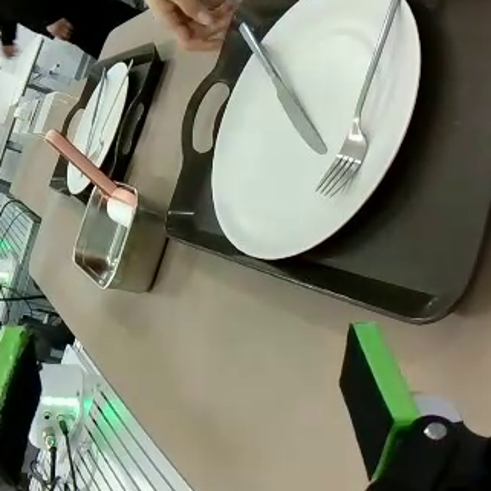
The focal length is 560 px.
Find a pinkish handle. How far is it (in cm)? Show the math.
Position in the image: (54, 136)
Edge pixels: (48, 132), (113, 192)
Span in the image = sqrt((113 - 48)^2 + (192 - 132)^2) = 88 px
Real span ≈ 10.9 cm
Depth = focal length * real span / span in the image = 560 * 10.9 / 88 = 69.4 cm
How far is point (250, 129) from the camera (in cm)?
54.4
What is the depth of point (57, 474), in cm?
104.9
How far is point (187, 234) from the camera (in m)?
0.605
